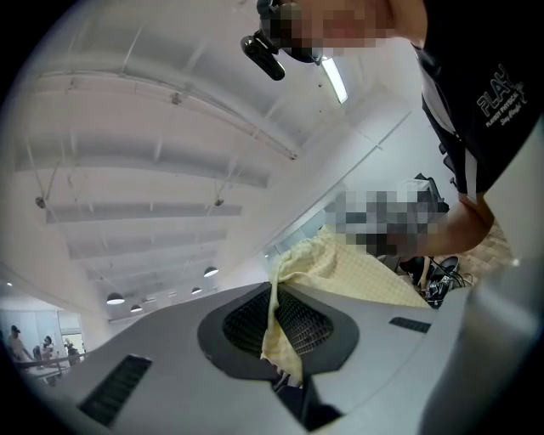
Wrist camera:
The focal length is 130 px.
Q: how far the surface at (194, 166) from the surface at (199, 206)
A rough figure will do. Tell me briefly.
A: Roughly 139 cm.
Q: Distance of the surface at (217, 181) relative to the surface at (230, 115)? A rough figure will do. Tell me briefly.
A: Around 171 cm, point to point.
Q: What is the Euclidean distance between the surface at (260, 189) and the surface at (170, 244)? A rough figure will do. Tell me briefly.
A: About 370 cm, straight-line.
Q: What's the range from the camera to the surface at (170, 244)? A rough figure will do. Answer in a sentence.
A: I'd say 379 cm.
